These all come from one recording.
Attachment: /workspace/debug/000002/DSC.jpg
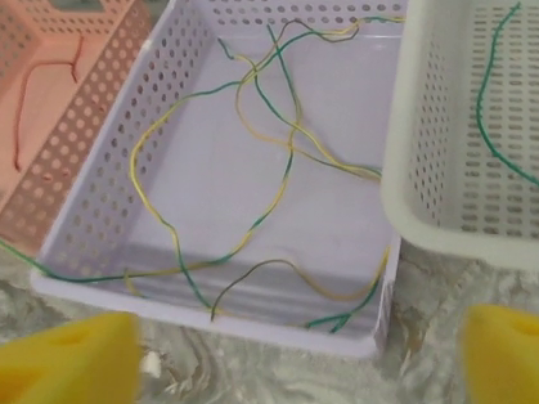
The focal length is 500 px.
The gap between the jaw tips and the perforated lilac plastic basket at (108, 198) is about 15 inches.
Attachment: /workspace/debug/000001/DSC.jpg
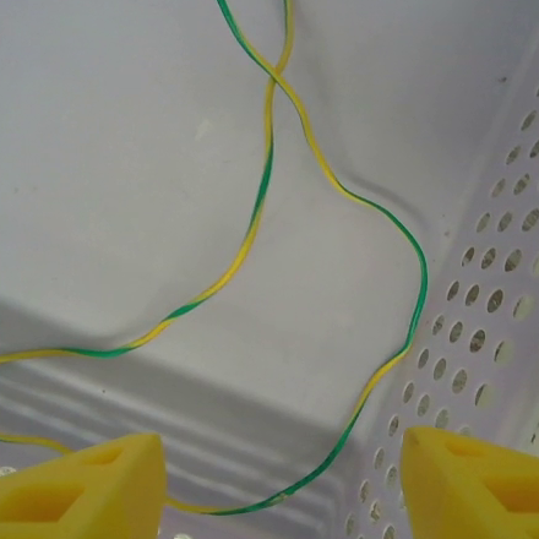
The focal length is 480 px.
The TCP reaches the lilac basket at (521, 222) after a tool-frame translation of 3 inches right, 1 inch up and 3 inches forward.
